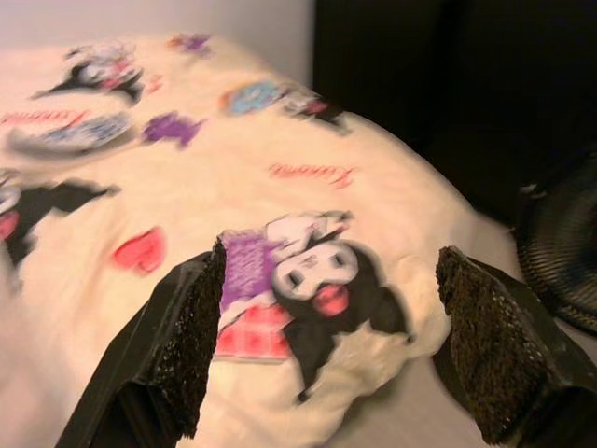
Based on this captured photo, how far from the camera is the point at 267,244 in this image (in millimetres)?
487

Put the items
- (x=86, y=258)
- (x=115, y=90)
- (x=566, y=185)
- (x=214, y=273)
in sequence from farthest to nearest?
1. (x=115, y=90)
2. (x=566, y=185)
3. (x=86, y=258)
4. (x=214, y=273)

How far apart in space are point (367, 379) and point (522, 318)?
435mm

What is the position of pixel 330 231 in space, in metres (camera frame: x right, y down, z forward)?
(0.042, 0.015, 0.505)

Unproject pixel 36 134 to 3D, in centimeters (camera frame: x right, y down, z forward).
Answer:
(-45.5, -14.7, 65.3)

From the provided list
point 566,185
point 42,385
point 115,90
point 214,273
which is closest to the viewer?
point 214,273

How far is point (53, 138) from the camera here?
64.4 centimetres

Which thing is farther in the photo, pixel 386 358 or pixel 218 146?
pixel 218 146

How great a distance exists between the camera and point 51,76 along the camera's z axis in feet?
2.600

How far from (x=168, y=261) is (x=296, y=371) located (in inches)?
8.10

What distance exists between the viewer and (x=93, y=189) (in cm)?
55.9

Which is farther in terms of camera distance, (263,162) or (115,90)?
(115,90)

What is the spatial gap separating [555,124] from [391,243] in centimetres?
66.7

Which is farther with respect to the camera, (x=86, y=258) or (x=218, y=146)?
(x=218, y=146)

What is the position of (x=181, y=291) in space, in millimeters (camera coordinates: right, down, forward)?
(-25, 15, 81)

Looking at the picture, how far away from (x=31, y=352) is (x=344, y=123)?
582mm

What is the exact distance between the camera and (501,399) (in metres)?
0.076

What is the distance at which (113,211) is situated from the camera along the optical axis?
530 millimetres

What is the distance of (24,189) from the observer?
545mm

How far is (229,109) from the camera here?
74.5cm

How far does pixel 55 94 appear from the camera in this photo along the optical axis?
755 mm

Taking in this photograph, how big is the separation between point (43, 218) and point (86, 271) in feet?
0.392

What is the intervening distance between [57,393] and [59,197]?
0.925ft
